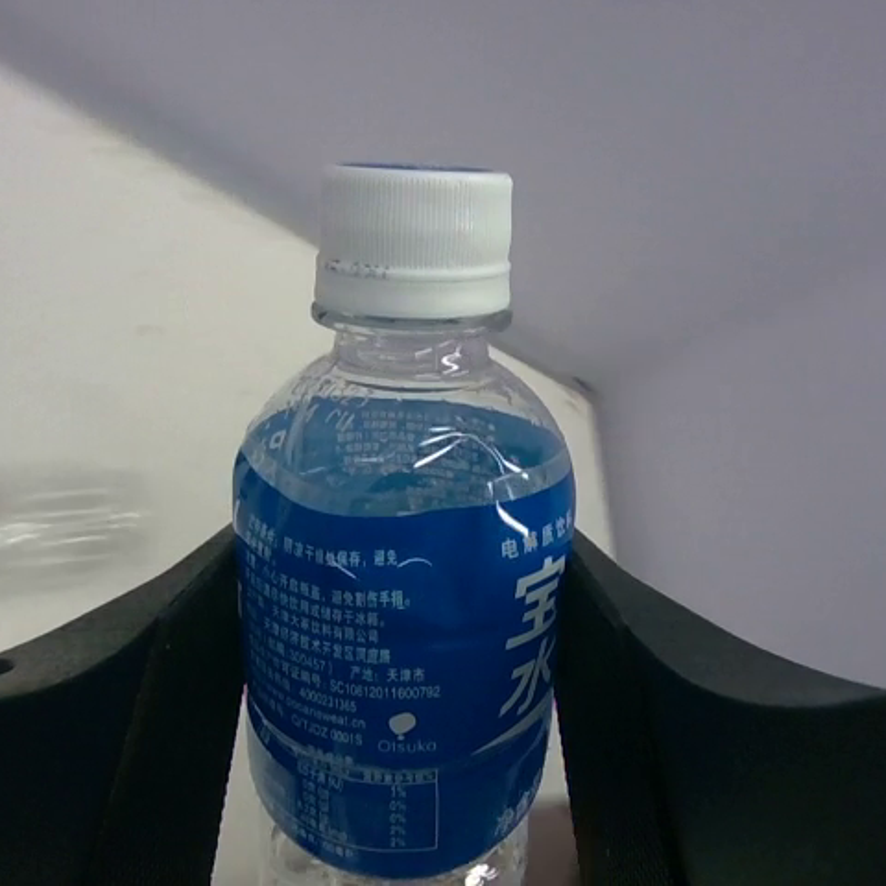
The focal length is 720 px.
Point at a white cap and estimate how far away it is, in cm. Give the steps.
Position in the image: (410, 242)
Edges: (412, 320), (414, 167)
Size in the image = sqrt((414 - 412)^2 + (320 - 167)^2) = 153 px
Physical size: about 2.1 cm
Distance = focal length * physical size / size in the image = 720 * 2.1 / 153 = 9.9 cm
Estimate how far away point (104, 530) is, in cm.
47.0
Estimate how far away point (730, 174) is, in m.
0.753
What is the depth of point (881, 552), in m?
0.743
